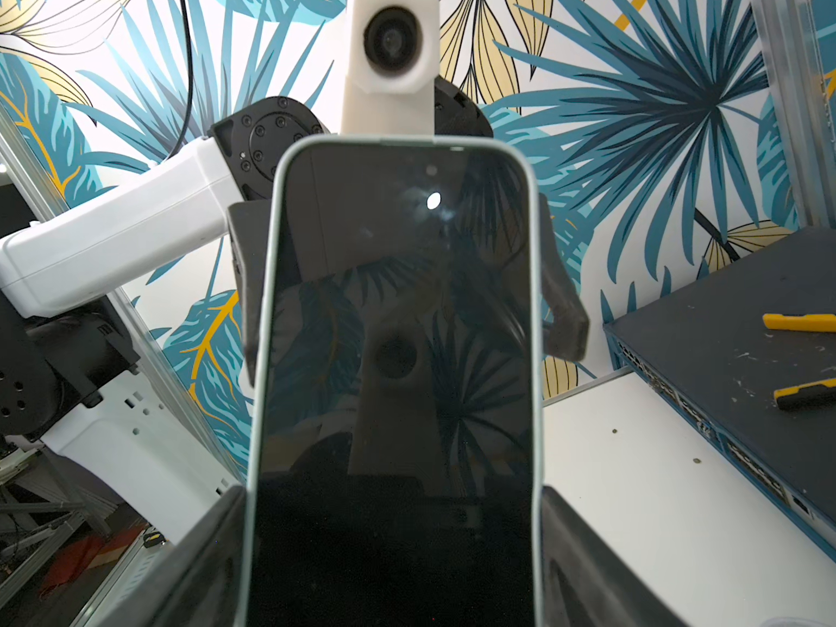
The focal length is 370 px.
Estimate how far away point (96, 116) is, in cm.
54.6
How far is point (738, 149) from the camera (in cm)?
50.8
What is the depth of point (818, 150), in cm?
47.5
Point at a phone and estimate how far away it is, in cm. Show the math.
Pixel: (450, 299)
Edge pixels: (255, 379), (539, 380)
Size in the image = sqrt((539 - 255)**2 + (380 - 379)**2) = 284 px
Real size ~ 7.5 cm
Depth = focal length * real size / size in the image = 370 * 7.5 / 284 = 9.8 cm
